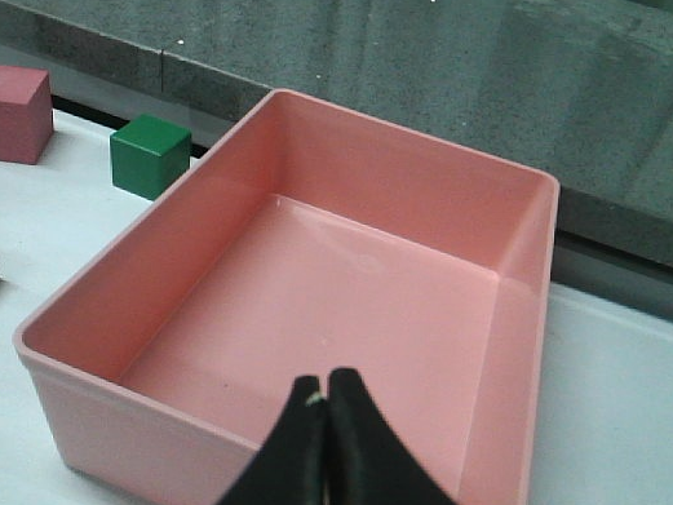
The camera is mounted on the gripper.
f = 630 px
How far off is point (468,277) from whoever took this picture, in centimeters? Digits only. 54.0
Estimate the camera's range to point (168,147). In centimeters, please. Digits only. 52.0
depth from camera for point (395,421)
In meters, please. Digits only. 0.413
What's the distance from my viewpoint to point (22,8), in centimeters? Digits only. 55.9
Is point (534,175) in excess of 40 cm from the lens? Yes.
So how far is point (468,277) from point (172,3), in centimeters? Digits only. 39.2
